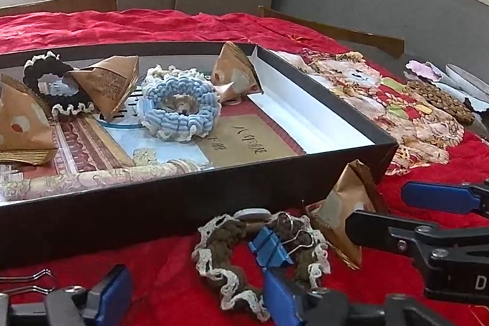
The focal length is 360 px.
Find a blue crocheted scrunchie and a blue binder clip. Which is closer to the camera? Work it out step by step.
Blue crocheted scrunchie: at (178, 94), depth ≈ 28.1 cm
Blue binder clip: at (267, 247), depth ≈ 18.8 cm
Depths: 18.8 < 28.1
Answer: blue binder clip
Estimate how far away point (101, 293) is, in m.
0.105
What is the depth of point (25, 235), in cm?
15.1
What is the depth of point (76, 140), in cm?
24.4
